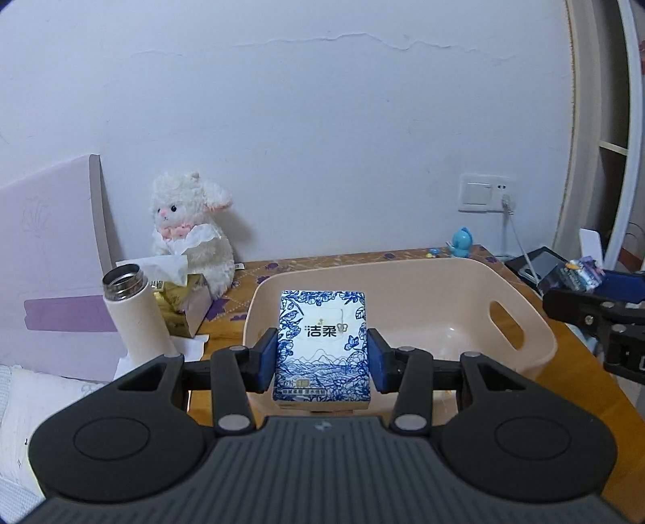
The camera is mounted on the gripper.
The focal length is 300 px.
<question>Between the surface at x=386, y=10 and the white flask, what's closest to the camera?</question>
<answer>the white flask</answer>
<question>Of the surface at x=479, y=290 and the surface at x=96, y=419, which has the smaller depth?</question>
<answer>the surface at x=96, y=419</answer>
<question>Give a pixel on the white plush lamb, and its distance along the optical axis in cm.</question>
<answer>x=194, y=226, 48 centimetres</answer>
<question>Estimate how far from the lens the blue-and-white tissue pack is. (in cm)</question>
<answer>about 14 centimetres</answer>
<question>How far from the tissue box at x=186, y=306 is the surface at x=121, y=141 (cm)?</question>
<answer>about 38 centimetres</answer>
